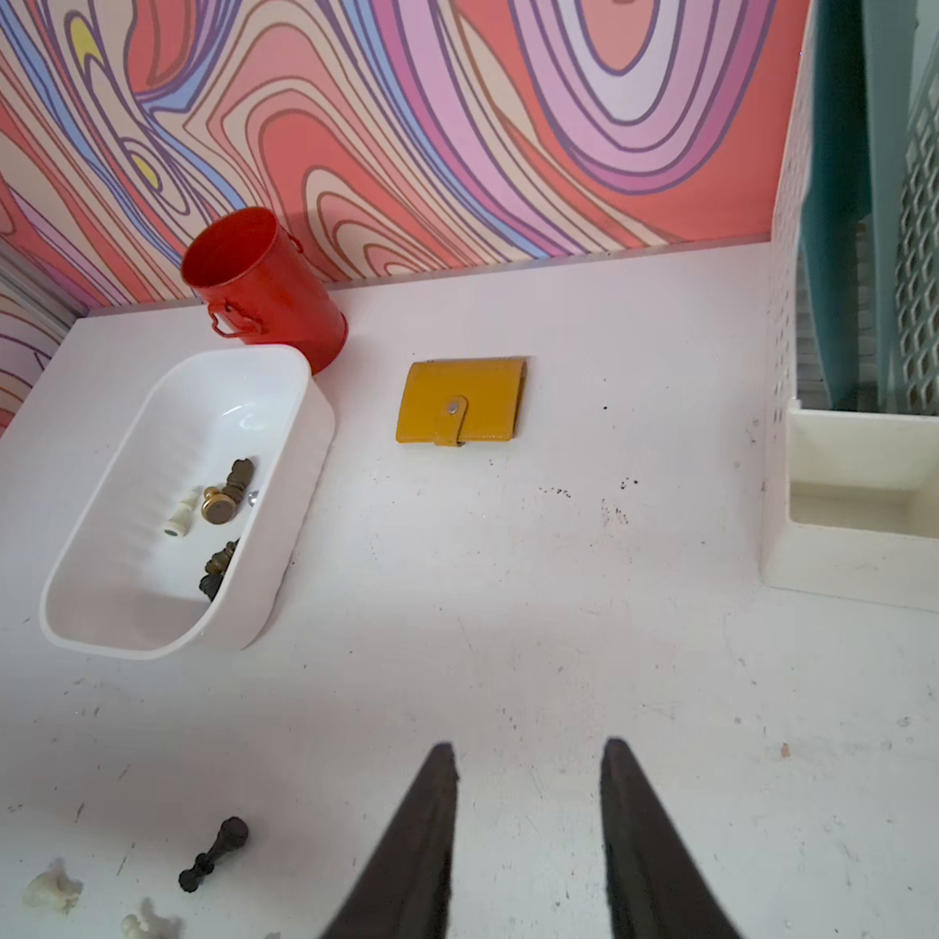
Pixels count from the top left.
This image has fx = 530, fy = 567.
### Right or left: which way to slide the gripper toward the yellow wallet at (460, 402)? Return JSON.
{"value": "left"}

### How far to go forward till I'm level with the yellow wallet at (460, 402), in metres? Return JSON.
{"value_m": 0.356}

